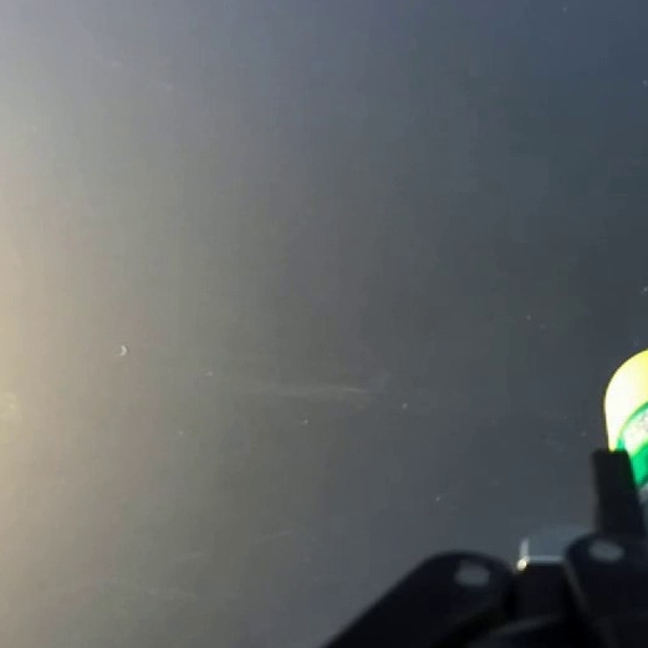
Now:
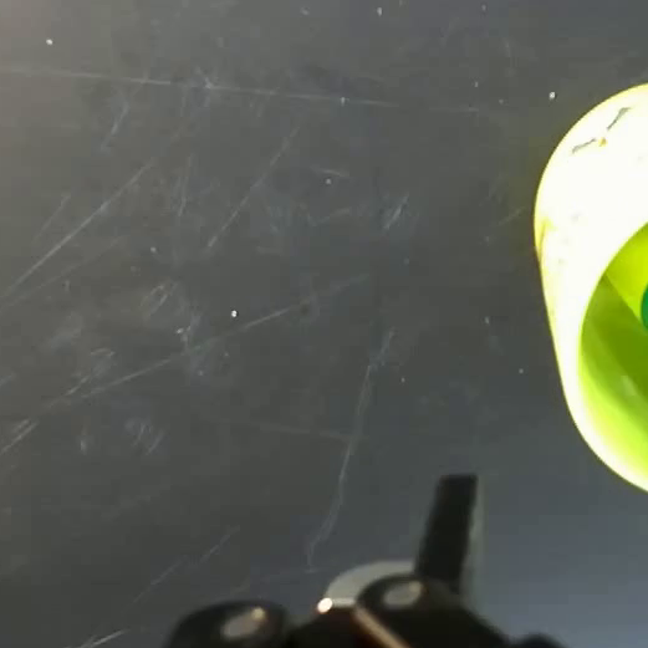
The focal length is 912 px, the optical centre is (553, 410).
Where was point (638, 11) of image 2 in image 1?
out of view
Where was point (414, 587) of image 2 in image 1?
on the gripper
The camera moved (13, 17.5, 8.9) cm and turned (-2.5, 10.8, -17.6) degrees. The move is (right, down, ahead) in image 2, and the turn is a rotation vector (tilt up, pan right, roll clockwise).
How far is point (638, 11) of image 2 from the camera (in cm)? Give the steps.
Same point in image 1: out of view, so can't triangulate
Depth by eye ~ 25.7 cm
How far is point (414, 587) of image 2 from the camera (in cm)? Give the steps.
Same point in image 1: it moves with the camera, so can't triangulate
Depth by eye ~ 11.8 cm
